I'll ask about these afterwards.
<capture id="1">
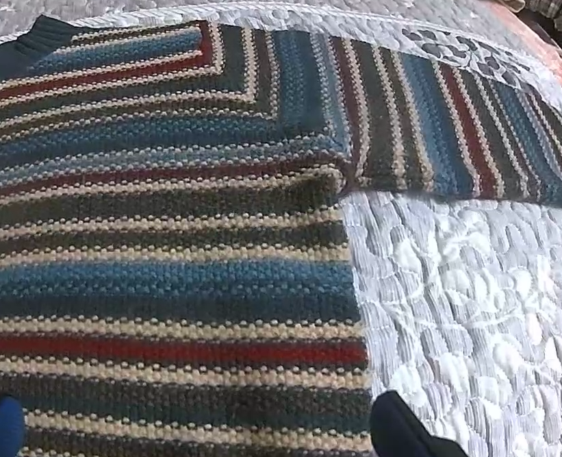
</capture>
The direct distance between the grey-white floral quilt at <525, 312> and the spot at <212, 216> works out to 205 mm.
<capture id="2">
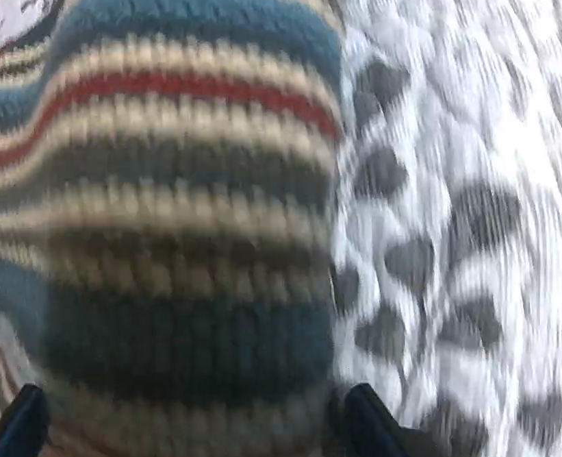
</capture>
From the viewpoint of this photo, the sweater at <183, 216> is 92 mm away.
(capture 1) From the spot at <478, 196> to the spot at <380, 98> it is 100 mm.
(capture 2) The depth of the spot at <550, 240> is 110 mm.
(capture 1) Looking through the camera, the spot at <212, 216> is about 222 mm away.
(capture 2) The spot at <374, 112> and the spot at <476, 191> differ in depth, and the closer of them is the spot at <476, 191>.
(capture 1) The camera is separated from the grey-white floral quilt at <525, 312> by 238 mm.
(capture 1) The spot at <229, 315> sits 193 mm from the camera.
